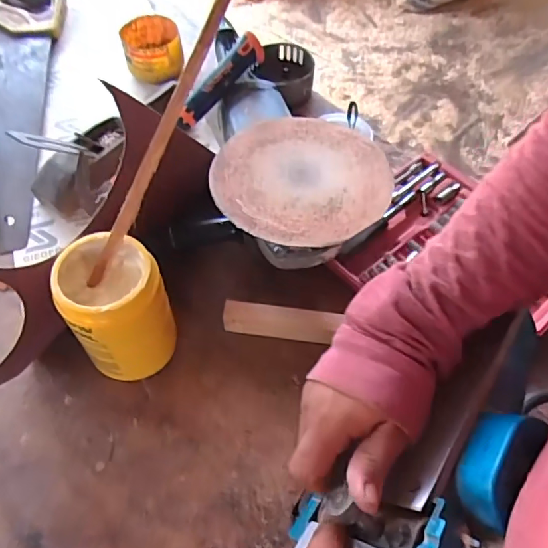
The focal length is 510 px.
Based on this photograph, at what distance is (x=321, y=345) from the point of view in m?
0.579

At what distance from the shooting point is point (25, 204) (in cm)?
66.8

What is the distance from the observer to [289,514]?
479mm

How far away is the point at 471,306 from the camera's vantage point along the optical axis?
37.8cm

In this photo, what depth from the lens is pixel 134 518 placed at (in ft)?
1.562

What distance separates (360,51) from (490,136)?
0.673 metres

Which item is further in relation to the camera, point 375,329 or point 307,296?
point 307,296

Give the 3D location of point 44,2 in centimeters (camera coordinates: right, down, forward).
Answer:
(-40.7, -48.2, 91.5)

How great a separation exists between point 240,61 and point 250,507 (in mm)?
527

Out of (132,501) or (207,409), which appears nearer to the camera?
(132,501)

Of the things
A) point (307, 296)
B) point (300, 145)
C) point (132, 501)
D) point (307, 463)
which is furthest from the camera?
point (307, 296)

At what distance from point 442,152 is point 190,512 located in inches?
66.30

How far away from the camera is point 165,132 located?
43.6 centimetres

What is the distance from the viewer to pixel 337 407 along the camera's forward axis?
1.210 ft

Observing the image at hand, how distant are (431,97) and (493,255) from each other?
1823 millimetres

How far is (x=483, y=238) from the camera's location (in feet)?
1.223

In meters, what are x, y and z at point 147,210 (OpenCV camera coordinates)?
(-0.140, -0.070, 0.568)

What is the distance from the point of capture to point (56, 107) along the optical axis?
778 millimetres

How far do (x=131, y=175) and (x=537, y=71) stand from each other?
6.880 feet

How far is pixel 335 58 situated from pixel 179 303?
1.873 m

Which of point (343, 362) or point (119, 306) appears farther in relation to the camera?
point (119, 306)

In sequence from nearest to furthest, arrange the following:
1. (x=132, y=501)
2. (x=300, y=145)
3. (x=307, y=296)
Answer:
(x=132, y=501) → (x=300, y=145) → (x=307, y=296)

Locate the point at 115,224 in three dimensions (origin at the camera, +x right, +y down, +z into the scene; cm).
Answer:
(-14.3, -4.4, 46.5)
